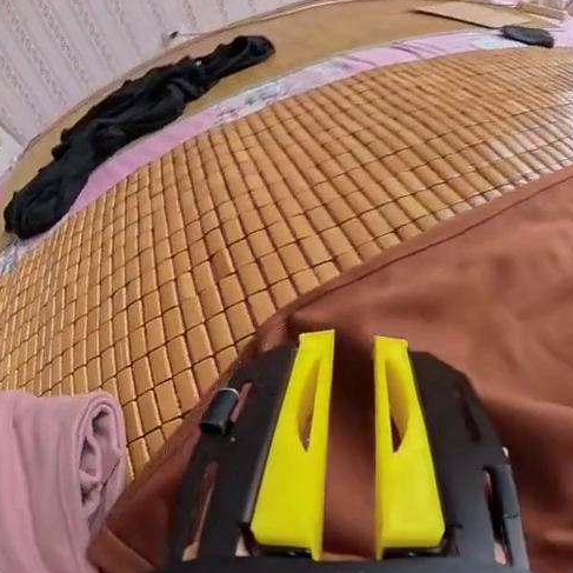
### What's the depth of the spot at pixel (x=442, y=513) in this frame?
Roughly 53 mm

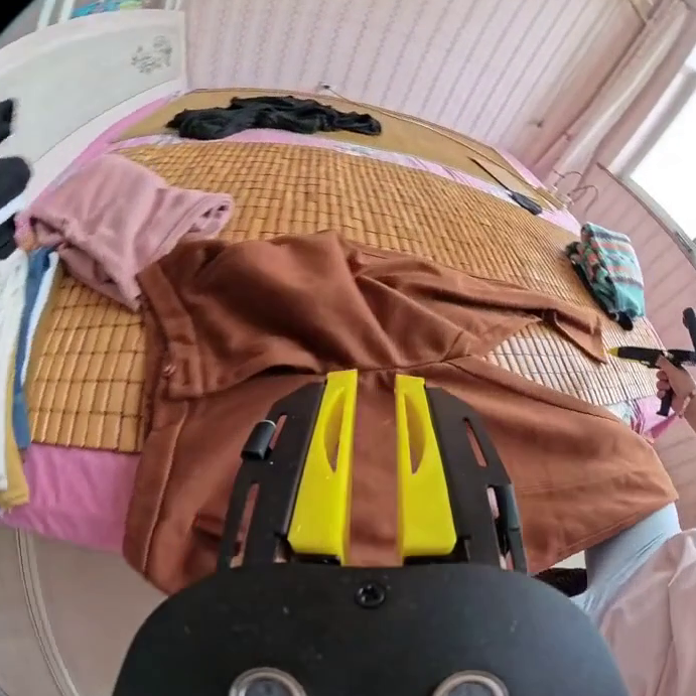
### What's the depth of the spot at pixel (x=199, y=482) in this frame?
Roughly 232 mm

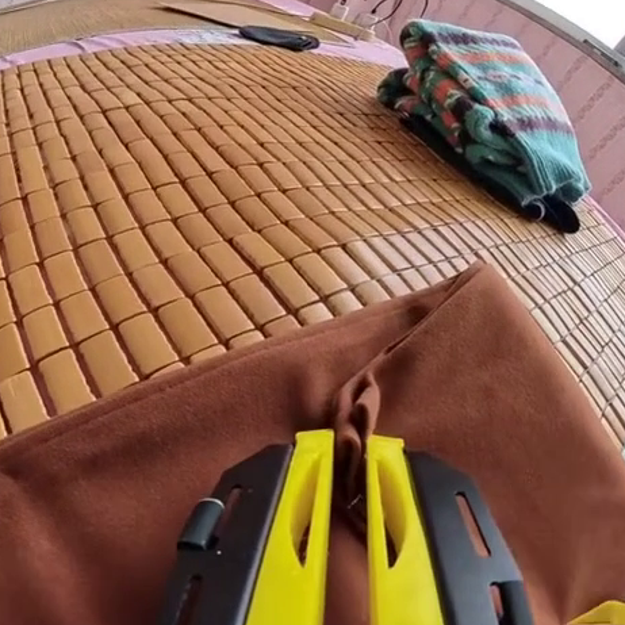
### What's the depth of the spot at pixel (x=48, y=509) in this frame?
Roughly 128 mm

